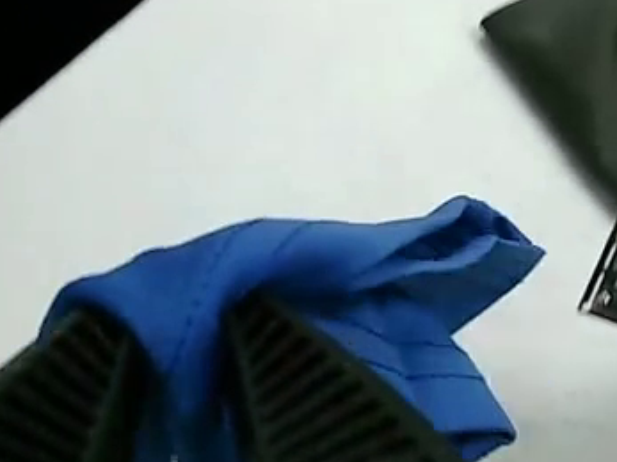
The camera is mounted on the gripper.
Is it the case that the point at [70, 445] is closer to the camera than the point at [523, 358]? (yes/no)
Answer:
yes
From this vantage point, how far off is the point at [63, 416] (millimetres)?
Answer:
95 mm
Measure the point at [340, 423] to the point at [548, 121], straight line. Report lengths in millimetres.
Answer:
343 mm
Taking depth into account, what's the distance between the point at [63, 416] and the point at [584, 171] (millimetres)?
Answer:
346 mm
Which of these is closer to the viewer: the point at [548, 121] or the point at [340, 423]?
Answer:
the point at [340, 423]
Range to the point at [584, 171] (millimetres)?
Answer:
399 mm
How far is the point at [294, 86] from me, looking through this camera (millimetres)?
Answer:
440 mm
Please determine how far apart the point at [523, 358] and the point at [70, 445] are. Report lengths in millimetres.
Answer:
301 mm
